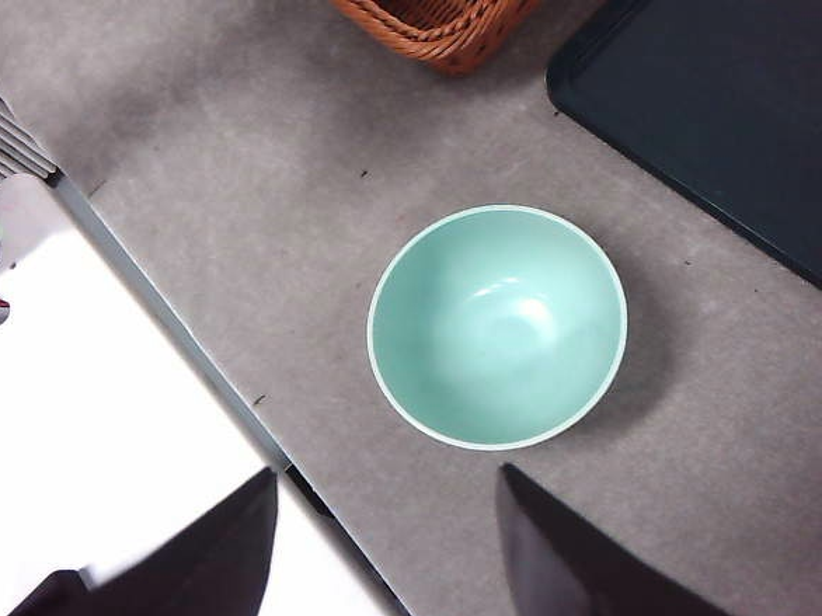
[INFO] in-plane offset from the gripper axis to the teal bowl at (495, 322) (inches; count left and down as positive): -2.4, 1.9
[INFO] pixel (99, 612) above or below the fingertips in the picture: below
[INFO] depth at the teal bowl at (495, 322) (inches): 13.7
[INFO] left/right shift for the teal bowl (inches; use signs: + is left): -2.4
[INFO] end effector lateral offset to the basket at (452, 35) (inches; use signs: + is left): -1.4
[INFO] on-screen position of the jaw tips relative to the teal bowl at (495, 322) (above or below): below
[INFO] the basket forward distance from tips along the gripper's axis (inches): 10.8
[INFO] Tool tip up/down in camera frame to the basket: up
